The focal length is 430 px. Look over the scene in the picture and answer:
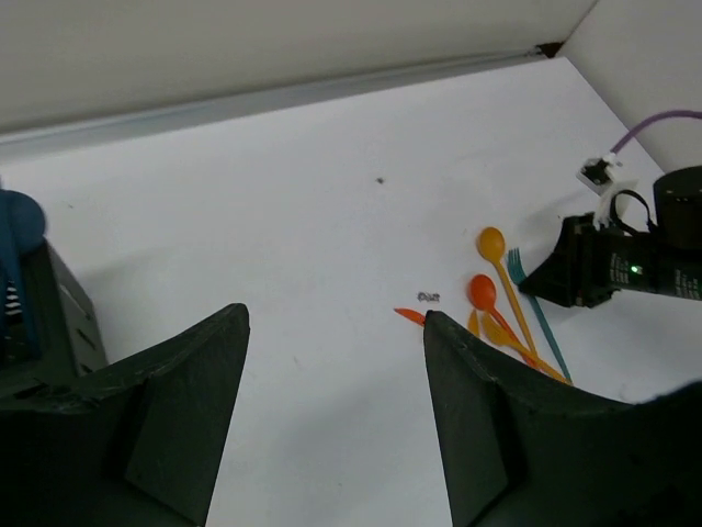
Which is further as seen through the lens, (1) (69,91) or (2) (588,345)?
(2) (588,345)

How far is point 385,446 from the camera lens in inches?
16.68

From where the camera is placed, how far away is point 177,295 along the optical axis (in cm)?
43.3

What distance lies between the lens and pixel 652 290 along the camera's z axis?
0.418m

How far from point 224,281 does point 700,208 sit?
1.426 feet

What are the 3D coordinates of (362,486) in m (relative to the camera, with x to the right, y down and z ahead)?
(0.011, 0.206, 0.402)

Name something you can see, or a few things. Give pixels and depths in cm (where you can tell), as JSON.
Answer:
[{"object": "black mesh bin", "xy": [55, 320]}, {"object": "teal utensil", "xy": [17, 225], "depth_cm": 27.1}]

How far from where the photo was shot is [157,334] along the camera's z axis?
41.1 cm

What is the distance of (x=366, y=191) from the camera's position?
55.4 centimetres

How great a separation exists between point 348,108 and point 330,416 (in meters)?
0.416

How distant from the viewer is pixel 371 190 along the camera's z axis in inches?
21.90

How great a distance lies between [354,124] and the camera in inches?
23.58

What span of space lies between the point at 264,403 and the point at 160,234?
209 millimetres

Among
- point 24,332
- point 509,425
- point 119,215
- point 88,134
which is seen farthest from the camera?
point 88,134

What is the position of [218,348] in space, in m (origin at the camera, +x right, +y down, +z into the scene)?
(-0.037, 0.022, 0.119)

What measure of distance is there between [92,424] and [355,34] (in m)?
0.630

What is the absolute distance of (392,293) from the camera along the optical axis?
1.640ft

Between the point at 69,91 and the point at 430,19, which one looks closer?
the point at 69,91
